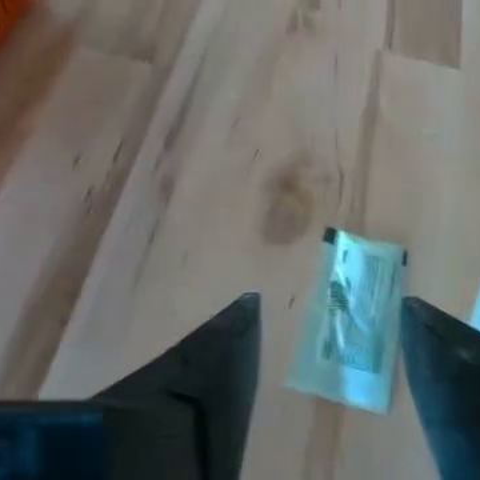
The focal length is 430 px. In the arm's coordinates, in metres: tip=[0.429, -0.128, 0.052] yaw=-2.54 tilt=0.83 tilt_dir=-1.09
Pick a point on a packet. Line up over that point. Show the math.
Packet: at (343, 366)
Going straight down, the gripper lands at: (309, 360)
Gap right in the image: about 0.012 m
Gap up in the image: about -0.002 m
Image right, in the arm's axes = (cos(yaw), sin(yaw)) = (cos(-2.54), sin(-2.54)) = (-0.824, -0.566)
Image up, in the arm's axes = (-sin(yaw), cos(yaw)) = (0.566, -0.824)
Move = gap right * image right + gap up * image up = 0.012 * (-0.824, -0.566) + (-0.002) * (0.566, -0.824) = (-0.011, -0.005) m
New position = tip + move = (0.429, -0.128) + (-0.011, -0.005) = (0.418, -0.133) m
Distance to move = sqrt((-0.011)^2 + (-0.005)^2) = 0.012 m
Lined up to begin with (within 0.02 m)? 0.012 < 0.02, so yes
